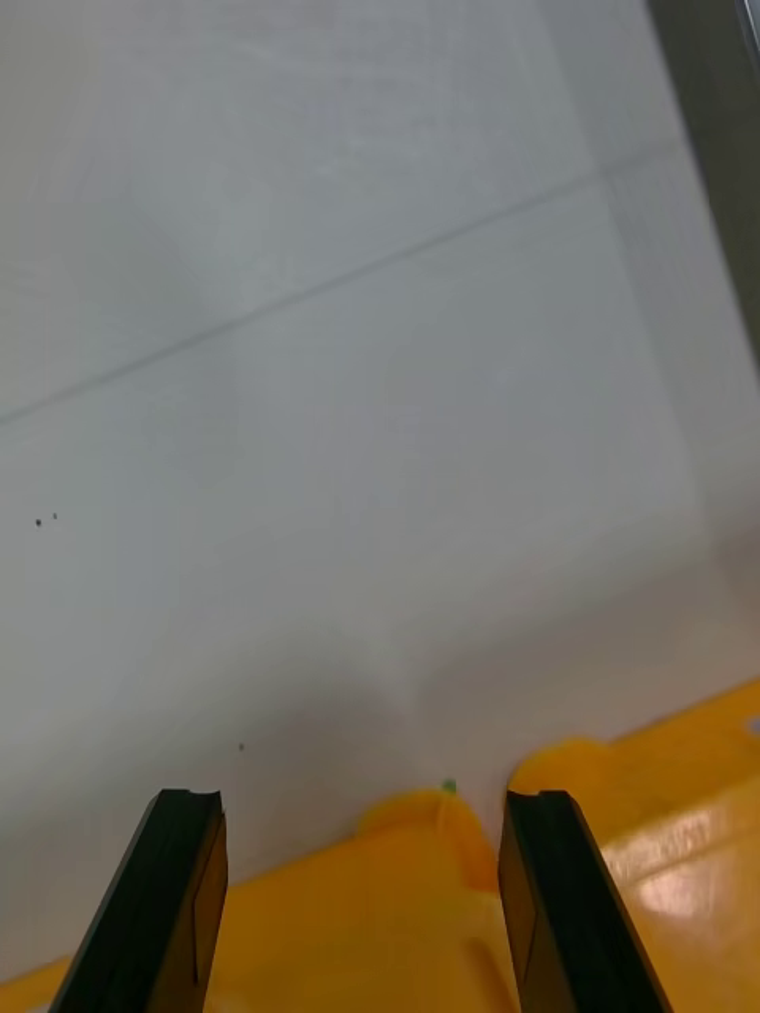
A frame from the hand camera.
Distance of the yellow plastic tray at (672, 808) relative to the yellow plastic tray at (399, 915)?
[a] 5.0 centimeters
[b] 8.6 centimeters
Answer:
[b] 8.6 centimeters
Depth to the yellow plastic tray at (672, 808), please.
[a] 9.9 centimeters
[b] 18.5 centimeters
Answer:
[b] 18.5 centimeters
